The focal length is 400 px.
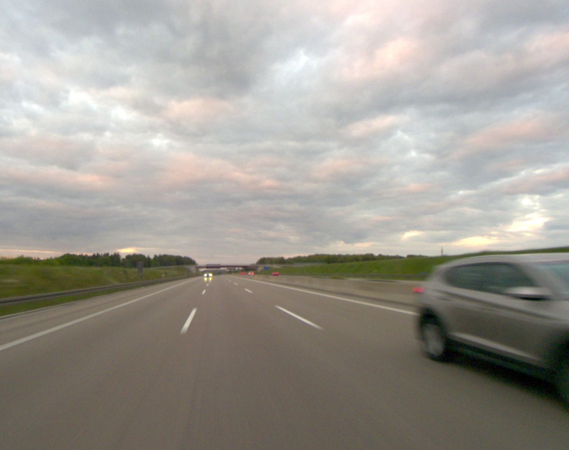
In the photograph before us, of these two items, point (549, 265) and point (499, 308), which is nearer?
point (499, 308)

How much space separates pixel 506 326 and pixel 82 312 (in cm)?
1563

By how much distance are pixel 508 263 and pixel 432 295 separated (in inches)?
1771

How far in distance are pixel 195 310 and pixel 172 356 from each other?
352 inches

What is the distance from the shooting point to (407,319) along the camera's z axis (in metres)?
7.49

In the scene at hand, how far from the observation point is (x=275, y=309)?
16.2 meters

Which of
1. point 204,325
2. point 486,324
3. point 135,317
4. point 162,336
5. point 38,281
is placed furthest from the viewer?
point 38,281

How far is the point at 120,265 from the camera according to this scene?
51.7 metres

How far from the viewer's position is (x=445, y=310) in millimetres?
7272

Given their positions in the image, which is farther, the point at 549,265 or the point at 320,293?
the point at 549,265

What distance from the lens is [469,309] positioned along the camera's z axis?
7.23 meters

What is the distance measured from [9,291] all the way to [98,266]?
22.3 metres

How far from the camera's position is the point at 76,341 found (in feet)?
29.4

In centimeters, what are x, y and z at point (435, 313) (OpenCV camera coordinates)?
(247, 154, 731)

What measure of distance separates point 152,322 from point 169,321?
58 cm

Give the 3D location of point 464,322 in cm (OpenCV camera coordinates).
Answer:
(288, 166, 719)

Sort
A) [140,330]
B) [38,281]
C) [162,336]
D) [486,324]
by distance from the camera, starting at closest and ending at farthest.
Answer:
[486,324], [162,336], [140,330], [38,281]

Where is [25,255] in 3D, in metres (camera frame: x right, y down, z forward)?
(-48.21, 5.33, 66.42)

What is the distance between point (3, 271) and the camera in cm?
2150

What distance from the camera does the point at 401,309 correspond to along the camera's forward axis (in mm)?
7782

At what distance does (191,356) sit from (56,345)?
3718mm

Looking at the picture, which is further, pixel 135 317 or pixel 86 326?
pixel 135 317

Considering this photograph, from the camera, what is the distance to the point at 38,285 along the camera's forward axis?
75.0ft
